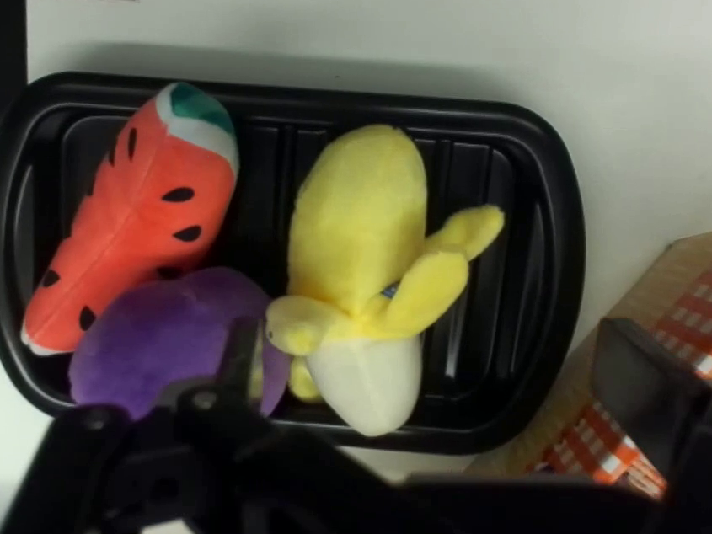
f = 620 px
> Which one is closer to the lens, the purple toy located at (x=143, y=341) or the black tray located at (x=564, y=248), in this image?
The purple toy.
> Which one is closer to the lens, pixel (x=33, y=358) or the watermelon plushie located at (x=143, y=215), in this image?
The watermelon plushie located at (x=143, y=215).
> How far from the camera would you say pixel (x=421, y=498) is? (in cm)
Roughly 8.8 centimetres.
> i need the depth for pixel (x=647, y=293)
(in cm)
Roughly 27.5 centimetres.
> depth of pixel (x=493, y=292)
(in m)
Roughly 0.294 metres.
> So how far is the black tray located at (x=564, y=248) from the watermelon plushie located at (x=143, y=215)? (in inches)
Roughly 6.6 inches.
